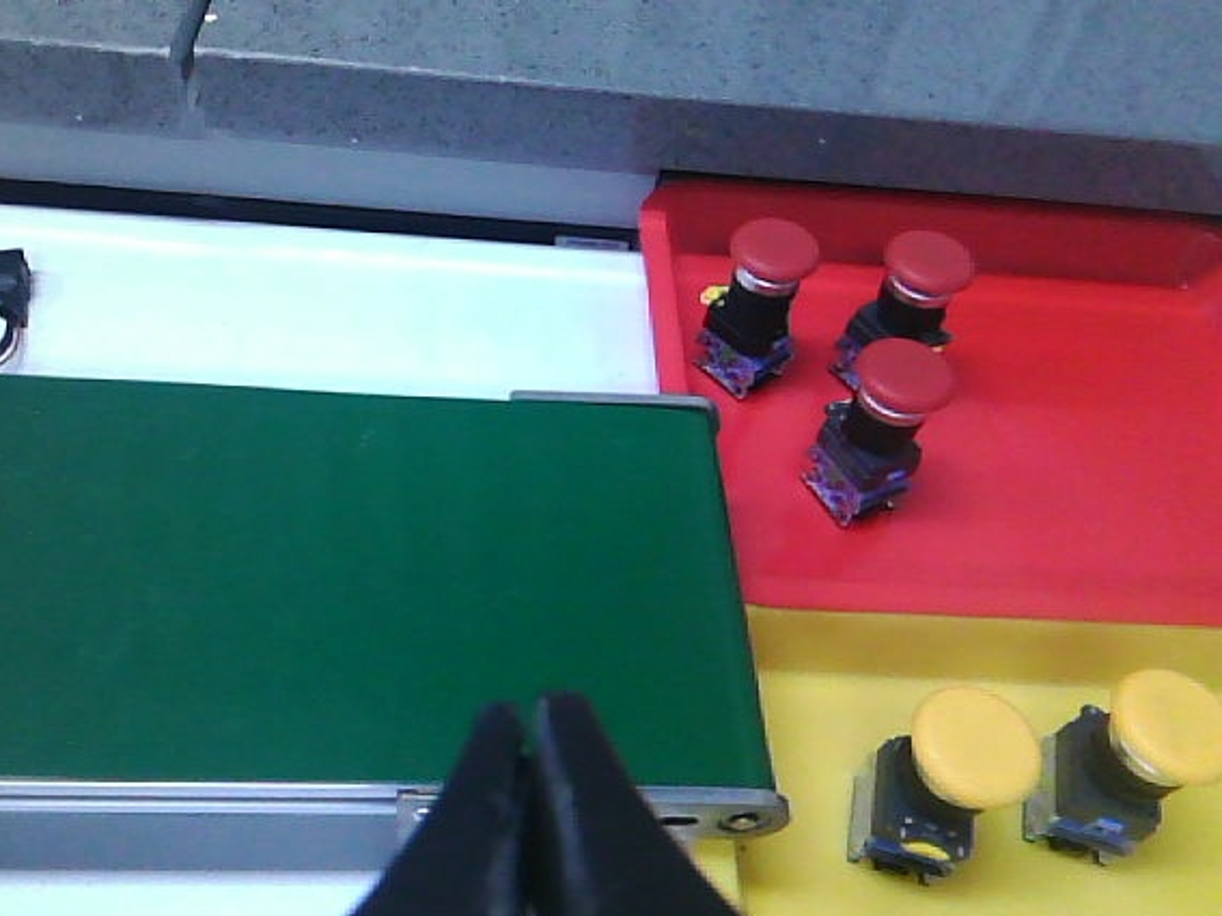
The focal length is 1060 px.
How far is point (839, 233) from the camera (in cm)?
54.4
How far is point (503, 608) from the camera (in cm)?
33.8
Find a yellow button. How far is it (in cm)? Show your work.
Pixel: (975, 744)
Edge pixels: (959, 685), (990, 806)
Span in pixels = sqrt((990 - 959)^2 + (806 - 685)^2) = 125 px
Actual span: about 3.6 cm
Depth = focal length * actual span / span in pixels = 1060 * 3.6 / 125 = 30.5 cm
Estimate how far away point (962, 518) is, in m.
0.460
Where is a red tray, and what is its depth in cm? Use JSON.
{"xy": [1065, 496], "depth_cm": 47.3}
